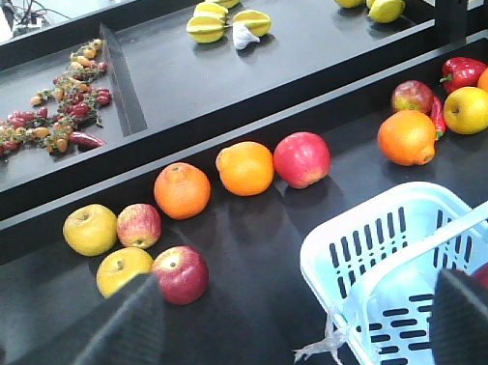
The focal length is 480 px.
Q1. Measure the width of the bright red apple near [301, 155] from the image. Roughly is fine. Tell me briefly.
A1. roughly 9 centimeters

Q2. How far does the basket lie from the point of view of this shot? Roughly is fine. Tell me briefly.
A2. Roughly 60 centimeters.

